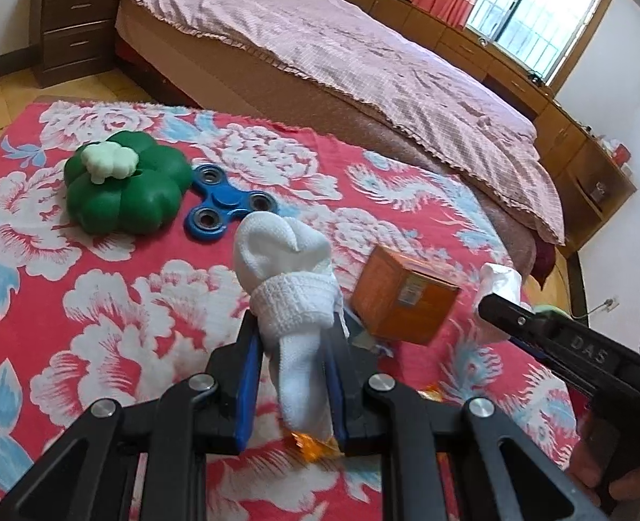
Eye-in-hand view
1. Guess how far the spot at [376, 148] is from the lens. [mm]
I'd say 763 millimetres.
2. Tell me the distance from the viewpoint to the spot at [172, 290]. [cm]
Roughly 17.8 centimetres.
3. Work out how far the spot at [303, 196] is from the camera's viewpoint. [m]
It's about 0.278 metres away.
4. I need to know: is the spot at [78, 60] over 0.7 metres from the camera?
yes
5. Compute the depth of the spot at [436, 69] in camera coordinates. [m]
1.397 metres, roughly.
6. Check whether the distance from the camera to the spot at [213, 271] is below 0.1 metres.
no
